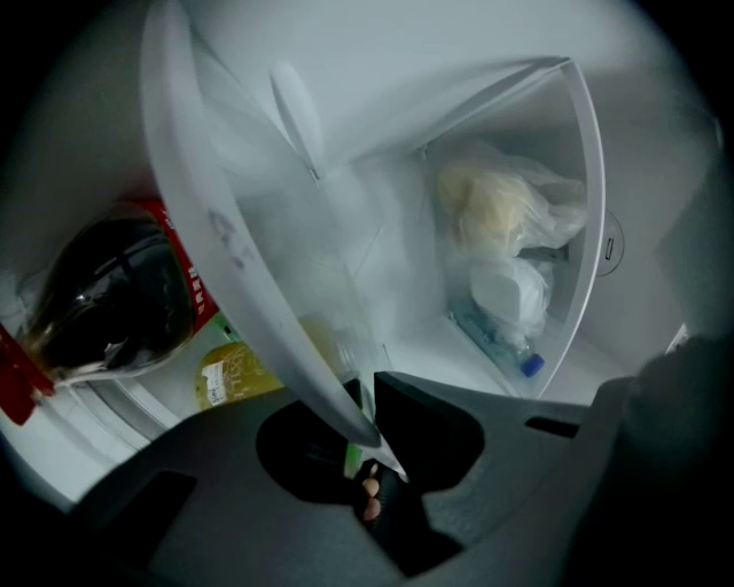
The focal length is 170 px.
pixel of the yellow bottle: column 236, row 372
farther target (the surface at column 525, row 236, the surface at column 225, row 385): The surface at column 525, row 236
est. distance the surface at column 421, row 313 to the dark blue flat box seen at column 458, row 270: Can't see any dark blue flat box
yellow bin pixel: No yellow bin visible
